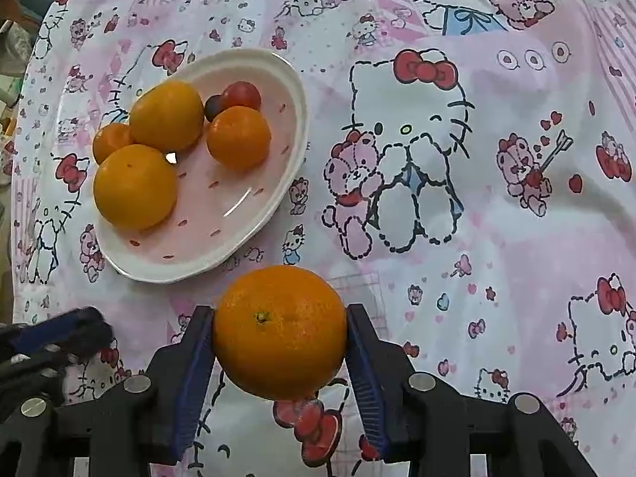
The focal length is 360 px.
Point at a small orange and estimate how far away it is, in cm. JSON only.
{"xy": [279, 332], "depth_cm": 10.0}
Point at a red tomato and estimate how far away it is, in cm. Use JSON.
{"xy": [240, 93], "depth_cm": 25.3}
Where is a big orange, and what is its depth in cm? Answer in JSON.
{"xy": [135, 183], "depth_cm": 23.3}
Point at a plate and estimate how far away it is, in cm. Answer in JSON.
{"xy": [220, 207], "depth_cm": 25.1}
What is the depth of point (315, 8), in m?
0.283
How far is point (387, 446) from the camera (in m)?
0.063
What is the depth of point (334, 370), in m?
0.105
